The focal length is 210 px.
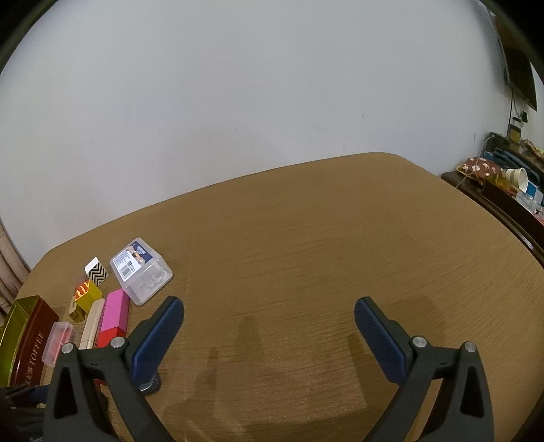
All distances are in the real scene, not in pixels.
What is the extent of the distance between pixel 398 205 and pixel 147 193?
511mm

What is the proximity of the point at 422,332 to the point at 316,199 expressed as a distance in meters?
0.219

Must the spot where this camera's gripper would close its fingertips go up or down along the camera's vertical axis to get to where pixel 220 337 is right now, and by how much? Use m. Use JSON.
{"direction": "down", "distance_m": 0.049}

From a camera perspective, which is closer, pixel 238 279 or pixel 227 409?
pixel 227 409

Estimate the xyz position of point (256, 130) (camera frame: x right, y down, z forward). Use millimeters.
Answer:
(-27, -205, 383)

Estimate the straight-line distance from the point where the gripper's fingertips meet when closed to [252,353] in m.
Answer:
0.056

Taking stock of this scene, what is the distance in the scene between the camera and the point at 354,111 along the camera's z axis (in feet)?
1.194

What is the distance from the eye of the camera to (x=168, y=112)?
1.093ft

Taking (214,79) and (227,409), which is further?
(214,79)

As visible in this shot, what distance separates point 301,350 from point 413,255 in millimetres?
139

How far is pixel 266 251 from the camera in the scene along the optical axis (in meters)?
0.223

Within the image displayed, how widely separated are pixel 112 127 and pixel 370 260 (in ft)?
1.746

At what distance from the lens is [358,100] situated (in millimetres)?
351

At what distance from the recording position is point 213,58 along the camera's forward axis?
275mm

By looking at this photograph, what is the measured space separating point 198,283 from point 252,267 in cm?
6.0

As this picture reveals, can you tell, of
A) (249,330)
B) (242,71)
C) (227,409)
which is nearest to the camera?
(227,409)

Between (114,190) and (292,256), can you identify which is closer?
(292,256)

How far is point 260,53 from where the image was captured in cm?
28.4

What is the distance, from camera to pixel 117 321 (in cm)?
15.3

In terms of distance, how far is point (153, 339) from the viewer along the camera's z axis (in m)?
0.069

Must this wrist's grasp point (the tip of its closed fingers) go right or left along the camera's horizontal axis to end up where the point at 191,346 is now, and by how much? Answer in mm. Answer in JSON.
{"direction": "left", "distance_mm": 67}

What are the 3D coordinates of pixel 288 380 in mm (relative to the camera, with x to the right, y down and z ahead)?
(12, 100, 114)

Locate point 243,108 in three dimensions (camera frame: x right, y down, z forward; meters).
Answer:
(-0.052, -0.241, 0.354)

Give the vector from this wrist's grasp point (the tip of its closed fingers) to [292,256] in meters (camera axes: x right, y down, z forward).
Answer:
(0.021, -0.012, 0.080)

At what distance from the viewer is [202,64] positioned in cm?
27.9

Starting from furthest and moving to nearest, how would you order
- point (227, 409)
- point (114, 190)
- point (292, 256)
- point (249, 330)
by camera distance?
point (114, 190) > point (292, 256) > point (249, 330) > point (227, 409)

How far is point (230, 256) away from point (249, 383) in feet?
0.457
